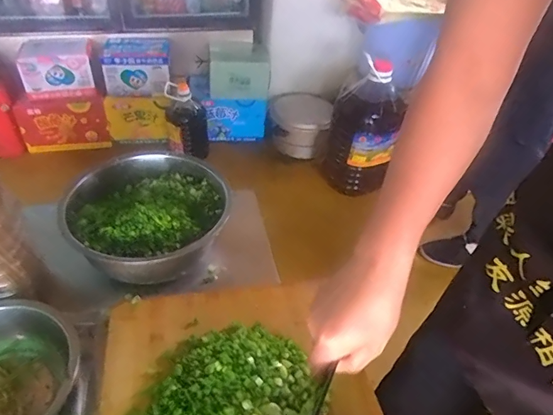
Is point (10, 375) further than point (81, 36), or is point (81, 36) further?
point (81, 36)

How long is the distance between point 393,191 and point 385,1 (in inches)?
63.03

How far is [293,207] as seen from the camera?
168.1 cm

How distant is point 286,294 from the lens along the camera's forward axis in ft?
1.786

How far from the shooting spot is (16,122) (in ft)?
5.183

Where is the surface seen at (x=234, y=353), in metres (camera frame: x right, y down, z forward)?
(-0.047, 0.161, 0.443)

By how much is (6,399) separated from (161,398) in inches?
8.03

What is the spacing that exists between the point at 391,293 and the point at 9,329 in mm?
453

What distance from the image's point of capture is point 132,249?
20.14 inches

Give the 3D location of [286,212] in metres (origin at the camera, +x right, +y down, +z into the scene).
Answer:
(0.042, 0.021, 1.676)

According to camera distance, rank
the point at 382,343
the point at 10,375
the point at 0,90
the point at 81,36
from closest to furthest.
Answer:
1. the point at 382,343
2. the point at 10,375
3. the point at 0,90
4. the point at 81,36

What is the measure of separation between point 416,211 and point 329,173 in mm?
1344

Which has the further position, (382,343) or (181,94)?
(181,94)

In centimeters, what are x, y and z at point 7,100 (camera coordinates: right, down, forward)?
(-107.3, -42.6, 151.4)

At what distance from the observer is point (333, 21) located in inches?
68.04

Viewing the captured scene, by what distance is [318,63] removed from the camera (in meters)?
1.796

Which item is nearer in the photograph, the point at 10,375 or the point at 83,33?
the point at 10,375

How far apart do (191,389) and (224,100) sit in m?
1.514

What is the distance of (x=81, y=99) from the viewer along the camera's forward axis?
5.166 feet

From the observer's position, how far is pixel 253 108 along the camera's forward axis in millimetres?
1811

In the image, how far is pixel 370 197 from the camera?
1678 millimetres

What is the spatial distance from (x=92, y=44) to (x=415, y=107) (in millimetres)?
1693

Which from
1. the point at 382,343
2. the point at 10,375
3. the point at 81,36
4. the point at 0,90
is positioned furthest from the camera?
the point at 81,36
